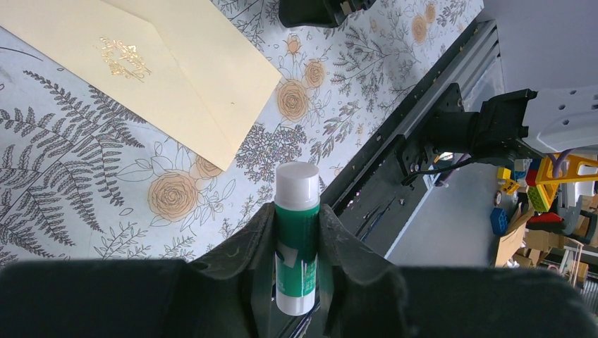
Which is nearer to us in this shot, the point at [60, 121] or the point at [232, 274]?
The point at [232, 274]
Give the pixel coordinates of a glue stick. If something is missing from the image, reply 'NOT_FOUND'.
[297, 246]
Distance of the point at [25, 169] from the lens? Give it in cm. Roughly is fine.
19 cm
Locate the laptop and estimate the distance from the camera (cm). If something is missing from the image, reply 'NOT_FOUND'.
NOT_FOUND
